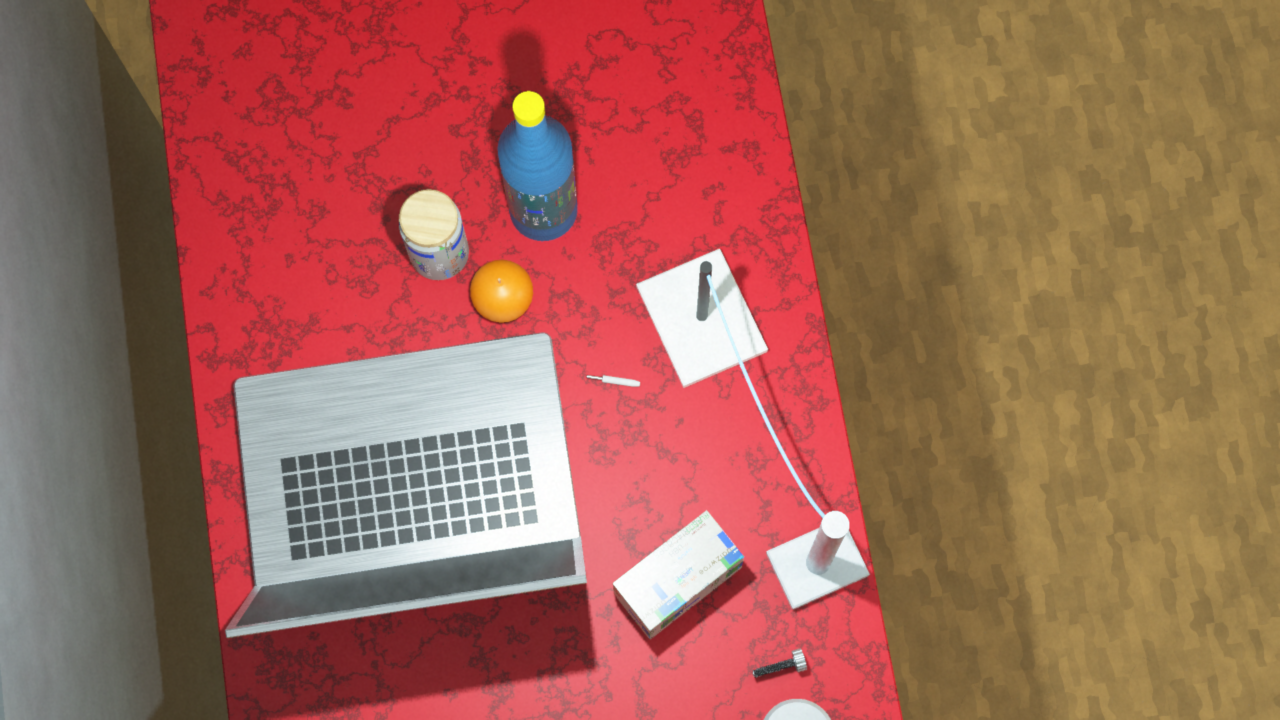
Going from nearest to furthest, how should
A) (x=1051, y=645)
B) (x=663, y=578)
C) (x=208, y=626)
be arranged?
(x=663, y=578), (x=208, y=626), (x=1051, y=645)

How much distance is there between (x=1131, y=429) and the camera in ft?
10.353

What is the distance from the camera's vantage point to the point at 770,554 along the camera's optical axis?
2215mm

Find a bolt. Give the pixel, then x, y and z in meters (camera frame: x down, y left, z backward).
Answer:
[784, 664], at (0.316, -0.150, -2.184)

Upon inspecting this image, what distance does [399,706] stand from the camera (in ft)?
7.184

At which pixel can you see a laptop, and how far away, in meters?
(405, 483), 2.239 meters

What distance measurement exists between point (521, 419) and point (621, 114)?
14.59 inches

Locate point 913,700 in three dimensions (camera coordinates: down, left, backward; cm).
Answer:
(49.4, -39.7, -305.1)

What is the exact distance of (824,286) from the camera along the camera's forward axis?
3216mm

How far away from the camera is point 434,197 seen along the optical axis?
7.233ft

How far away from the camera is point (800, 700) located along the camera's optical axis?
6.834 feet

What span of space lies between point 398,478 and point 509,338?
7.61 inches

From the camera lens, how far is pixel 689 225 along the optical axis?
2.327 m

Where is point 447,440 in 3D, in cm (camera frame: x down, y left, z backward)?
(8.6, 20.6, -225.1)

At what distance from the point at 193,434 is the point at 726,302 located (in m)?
0.917

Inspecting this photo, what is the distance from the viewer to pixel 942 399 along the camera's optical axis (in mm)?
3169

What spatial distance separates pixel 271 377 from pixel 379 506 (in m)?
0.187

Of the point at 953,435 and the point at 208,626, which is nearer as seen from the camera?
the point at 208,626
